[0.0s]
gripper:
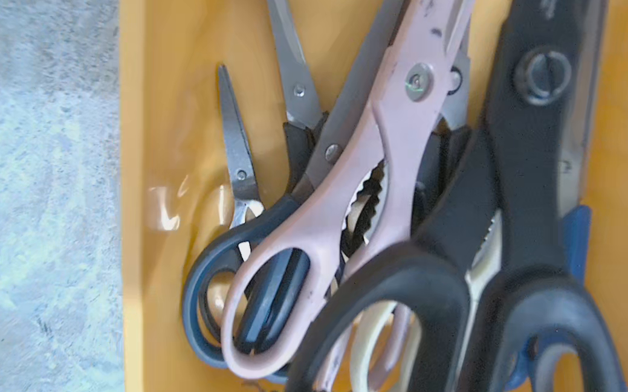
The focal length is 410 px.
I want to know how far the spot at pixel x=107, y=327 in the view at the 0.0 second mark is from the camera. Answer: 19.1 centimeters
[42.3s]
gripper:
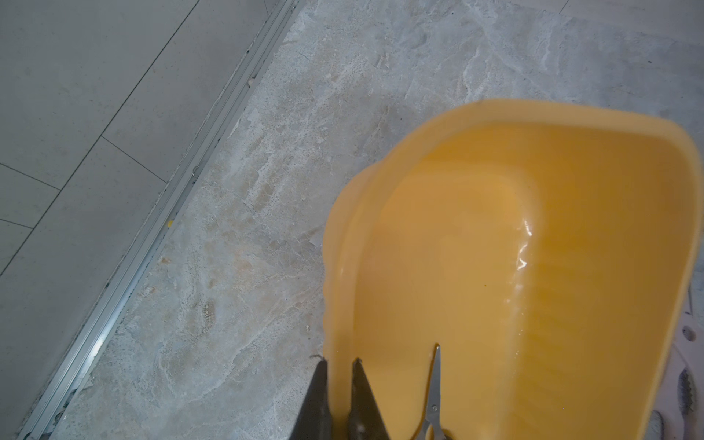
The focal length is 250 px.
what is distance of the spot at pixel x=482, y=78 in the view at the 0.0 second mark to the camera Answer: 15.6 centimeters
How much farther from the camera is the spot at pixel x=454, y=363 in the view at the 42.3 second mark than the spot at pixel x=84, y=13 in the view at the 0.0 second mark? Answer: 2.9 centimeters
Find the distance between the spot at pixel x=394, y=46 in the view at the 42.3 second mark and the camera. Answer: 31.1 centimeters
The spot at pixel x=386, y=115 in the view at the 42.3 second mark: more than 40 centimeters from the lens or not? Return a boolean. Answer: false
